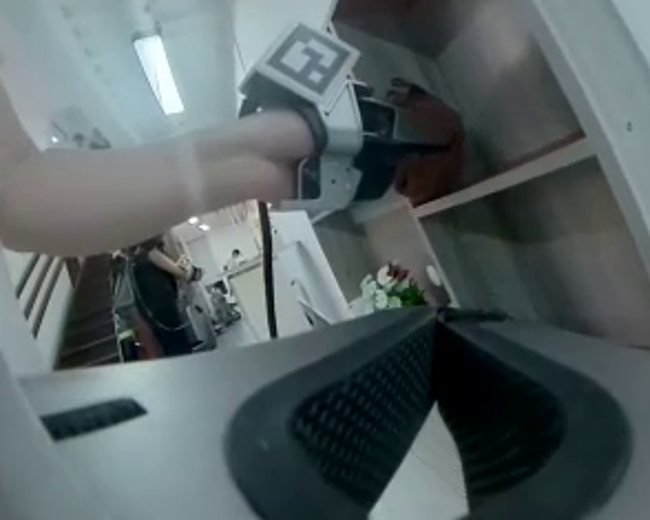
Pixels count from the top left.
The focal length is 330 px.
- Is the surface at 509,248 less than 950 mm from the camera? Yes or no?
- yes
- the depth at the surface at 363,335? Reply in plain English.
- Its depth is about 98 mm.
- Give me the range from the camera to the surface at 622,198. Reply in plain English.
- Its depth is about 141 mm.
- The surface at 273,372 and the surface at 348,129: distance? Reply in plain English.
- I get 203 mm.
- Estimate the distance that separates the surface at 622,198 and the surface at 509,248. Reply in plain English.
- It's about 283 mm.
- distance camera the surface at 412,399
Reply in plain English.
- Its depth is about 107 mm.
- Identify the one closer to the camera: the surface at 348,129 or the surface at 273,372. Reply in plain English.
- The surface at 273,372 is the nearer one.
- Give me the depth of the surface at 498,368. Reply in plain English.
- 80 mm from the camera.
